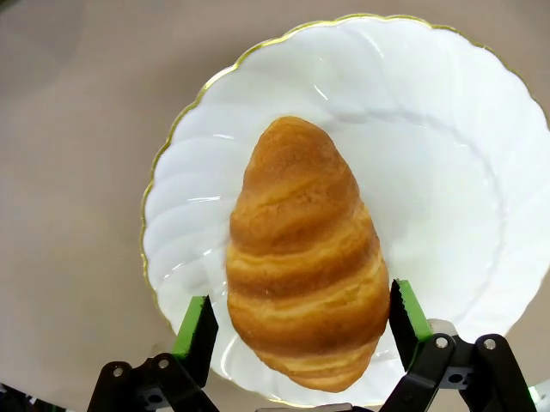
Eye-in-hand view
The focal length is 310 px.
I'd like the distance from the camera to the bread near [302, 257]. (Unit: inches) I'd estimate 4.2in.
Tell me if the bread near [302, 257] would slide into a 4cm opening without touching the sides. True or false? False
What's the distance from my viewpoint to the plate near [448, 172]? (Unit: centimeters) About 12.5cm.
